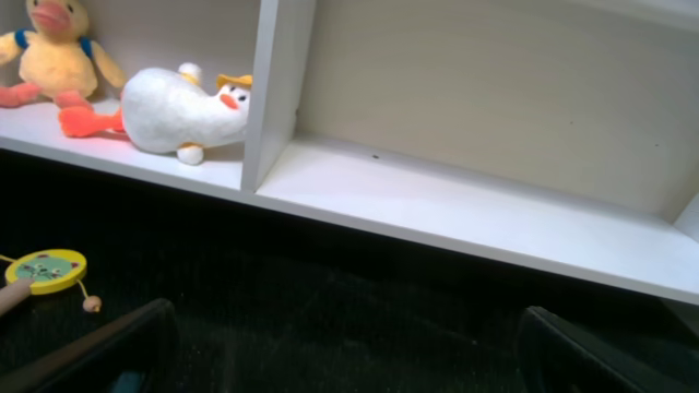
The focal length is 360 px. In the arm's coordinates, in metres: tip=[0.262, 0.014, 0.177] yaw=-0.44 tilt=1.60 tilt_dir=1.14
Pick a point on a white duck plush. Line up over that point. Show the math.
White duck plush: at (180, 109)
Spot straight below the gripper: below the image
Gap right in the image ≈ -0.147 m
Gap up in the image ≈ 0.234 m
Image right, in the arm's axes = (cos(yaw), sin(yaw)) = (cos(-0.44), sin(-0.44)) = (0.905, -0.426)
Image up, in the arm's axes = (-sin(yaw), cos(yaw)) = (0.426, 0.905)
Move = gap right × image right + gap up × image up = -0.147 × (0.905, -0.426) + 0.234 × (0.426, 0.905) = (-0.033, 0.274) m
Target = tip + move = (0.262, 0.014) + (-0.033, 0.274) = (0.229, 0.288) m
Length of the move = √((-0.033)² + 0.274²) = 0.276 m
Already lined up (within 0.02 m)? 0.276 ≥ 0.02, so no
